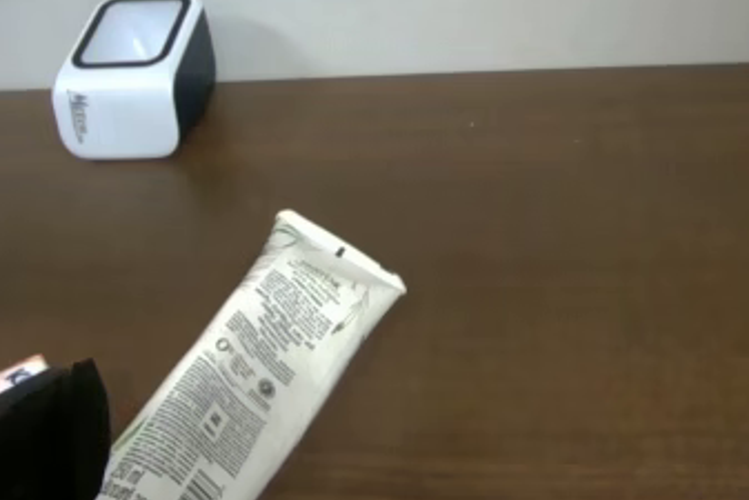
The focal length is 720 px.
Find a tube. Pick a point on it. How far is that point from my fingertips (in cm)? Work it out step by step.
Where the fingertips would meet: pixel (445, 415), depth ~ 9.5 cm
Tube: pixel (203, 445), depth ~ 25.4 cm
Ahead = object depth - fingertip depth = 25.4 - 9.5 = 15.9 cm
Right of the fingertips ~ -8.6 cm
Down from the fingertips ~ 6.9 cm
Total distance = sqrt(ahead**2 + right**2 + down**2) = sqrt(15.9**2 + (-8.6)**2 + 6.9**2) = 19.3 cm
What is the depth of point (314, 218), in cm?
44.7
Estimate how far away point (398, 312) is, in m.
0.368
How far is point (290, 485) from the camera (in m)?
0.282
